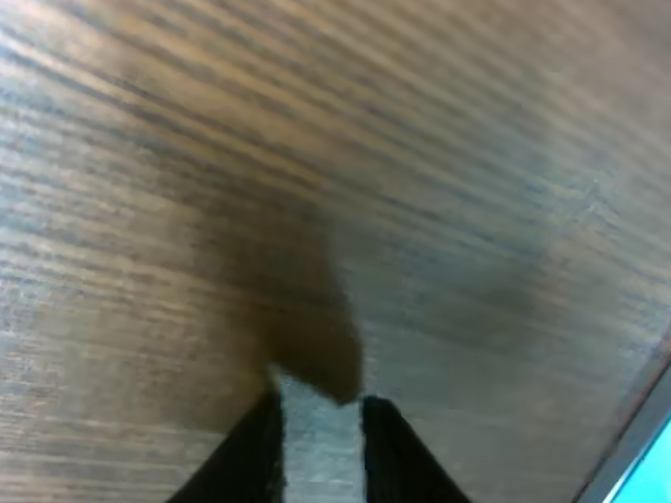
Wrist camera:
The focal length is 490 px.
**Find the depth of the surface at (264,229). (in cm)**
8.2 centimetres, roughly.

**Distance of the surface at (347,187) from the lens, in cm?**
Close to 8.4 centimetres.

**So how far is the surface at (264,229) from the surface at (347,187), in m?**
Just about 0.016 metres.

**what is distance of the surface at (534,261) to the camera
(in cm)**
It's roughly 10.4 centimetres from the lens.

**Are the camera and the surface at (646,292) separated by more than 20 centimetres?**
no

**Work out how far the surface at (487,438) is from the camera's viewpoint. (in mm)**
I'd say 122 millimetres.

